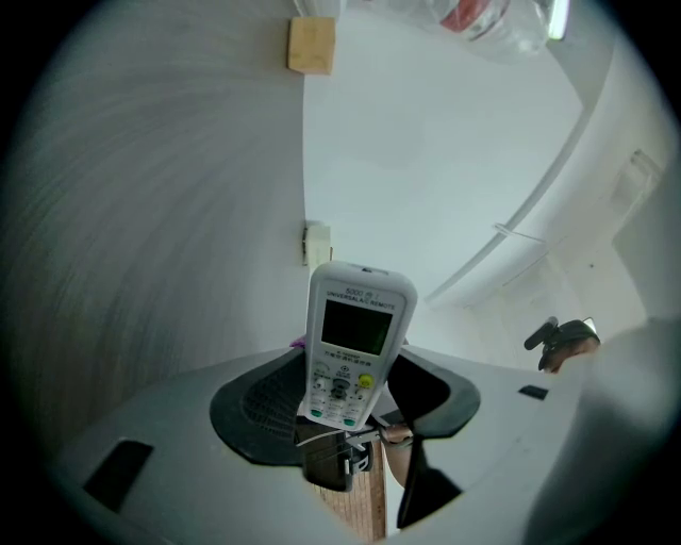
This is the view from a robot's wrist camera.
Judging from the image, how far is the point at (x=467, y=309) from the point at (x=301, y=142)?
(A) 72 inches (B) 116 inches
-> (B) 116 inches
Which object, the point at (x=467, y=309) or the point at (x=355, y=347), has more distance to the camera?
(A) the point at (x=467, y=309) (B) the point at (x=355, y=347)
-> (A) the point at (x=467, y=309)
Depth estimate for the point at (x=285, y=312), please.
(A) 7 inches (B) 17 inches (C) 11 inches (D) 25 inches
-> (B) 17 inches
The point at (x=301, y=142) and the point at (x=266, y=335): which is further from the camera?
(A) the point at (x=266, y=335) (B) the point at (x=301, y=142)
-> (B) the point at (x=301, y=142)
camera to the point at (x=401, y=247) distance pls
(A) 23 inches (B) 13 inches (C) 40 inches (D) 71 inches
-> (C) 40 inches
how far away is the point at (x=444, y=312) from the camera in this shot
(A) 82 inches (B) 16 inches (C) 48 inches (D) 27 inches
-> (A) 82 inches
